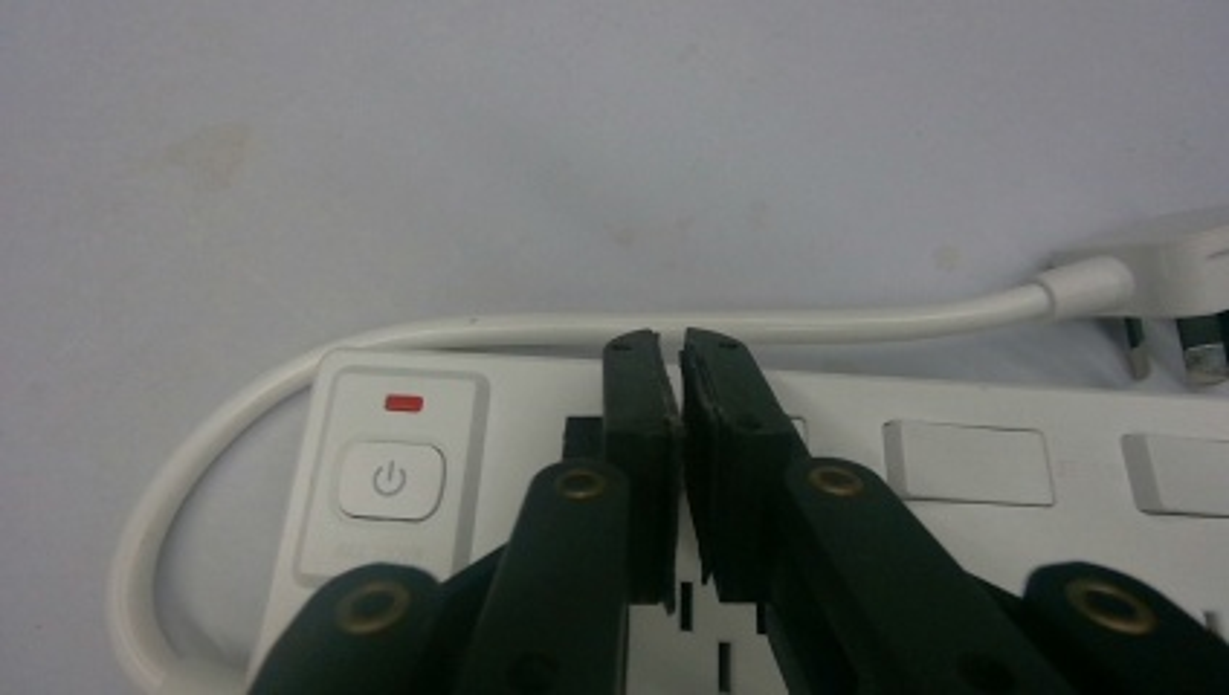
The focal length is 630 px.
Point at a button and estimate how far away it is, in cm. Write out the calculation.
Location: (389, 470)
Opposite edges: (340, 478), (441, 484)
Size in pixels = √((441 - 340)² + (484 - 478)²) = 101 px
True size ≈ 1.8 cm
Depth = focal length × true size / size in pixels = 630 × 1.8 / 101 = 11.2 cm
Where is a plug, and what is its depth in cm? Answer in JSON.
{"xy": [1172, 250], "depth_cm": 12.1}
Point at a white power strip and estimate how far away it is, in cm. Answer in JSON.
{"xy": [1042, 473], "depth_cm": 11.1}
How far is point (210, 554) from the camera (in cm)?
13.1
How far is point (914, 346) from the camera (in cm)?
14.8
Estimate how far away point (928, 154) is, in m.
0.168
